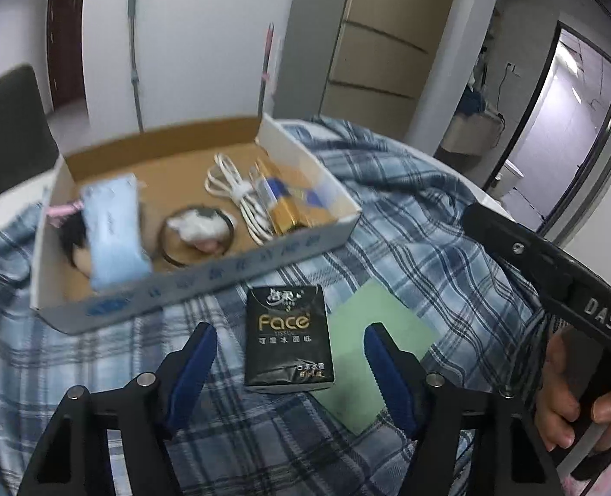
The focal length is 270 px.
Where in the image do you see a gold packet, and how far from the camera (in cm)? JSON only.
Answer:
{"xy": [291, 212], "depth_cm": 19.0}

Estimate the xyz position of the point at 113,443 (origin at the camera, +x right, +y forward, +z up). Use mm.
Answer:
(-106, 87, -109)

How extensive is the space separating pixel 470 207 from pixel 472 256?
15.6 cm

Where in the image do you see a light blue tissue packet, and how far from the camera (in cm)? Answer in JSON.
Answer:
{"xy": [114, 229], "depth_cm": 12.7}

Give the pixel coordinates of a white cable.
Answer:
(239, 199)

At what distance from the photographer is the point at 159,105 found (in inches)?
38.68

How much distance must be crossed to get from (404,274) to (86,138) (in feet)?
8.444

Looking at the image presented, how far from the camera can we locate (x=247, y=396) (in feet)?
0.432

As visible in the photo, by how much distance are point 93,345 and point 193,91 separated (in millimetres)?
1273

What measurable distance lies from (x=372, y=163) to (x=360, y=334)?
20.5cm

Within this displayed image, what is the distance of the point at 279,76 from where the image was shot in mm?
1146

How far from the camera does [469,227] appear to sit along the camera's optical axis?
12.0cm

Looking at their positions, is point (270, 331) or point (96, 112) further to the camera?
point (96, 112)

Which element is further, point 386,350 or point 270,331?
point 270,331

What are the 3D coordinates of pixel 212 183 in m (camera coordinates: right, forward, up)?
(-0.090, 0.245, 0.064)

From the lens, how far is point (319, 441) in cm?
12.2

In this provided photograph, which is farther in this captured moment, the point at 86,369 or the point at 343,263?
the point at 343,263

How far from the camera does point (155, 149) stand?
24.1 cm

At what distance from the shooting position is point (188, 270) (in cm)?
14.1

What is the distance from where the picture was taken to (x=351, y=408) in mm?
137
